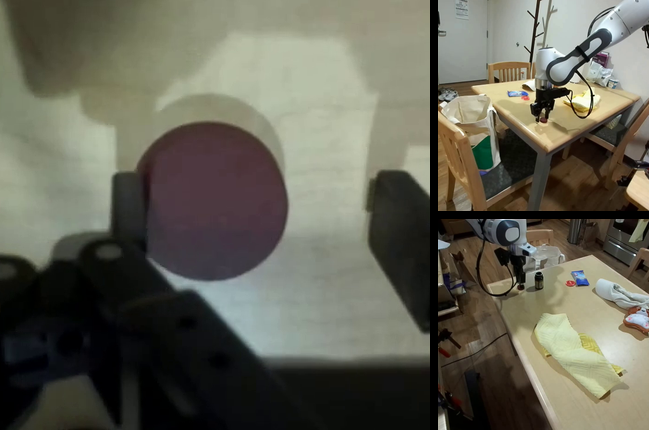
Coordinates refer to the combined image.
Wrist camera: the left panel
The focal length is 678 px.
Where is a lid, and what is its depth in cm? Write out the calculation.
Pixel: (217, 203)
Edges: (206, 122), (223, 279)
Size in pixels = sqrt((223 - 206)^2 + (279 - 122)^2) = 158 px
True size: about 3.9 cm
Depth = focal length * true size / size in pixels = 678 * 3.9 / 158 = 16.7 cm
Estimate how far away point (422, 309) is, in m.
0.140
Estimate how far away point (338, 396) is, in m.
0.091
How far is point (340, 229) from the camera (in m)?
0.180
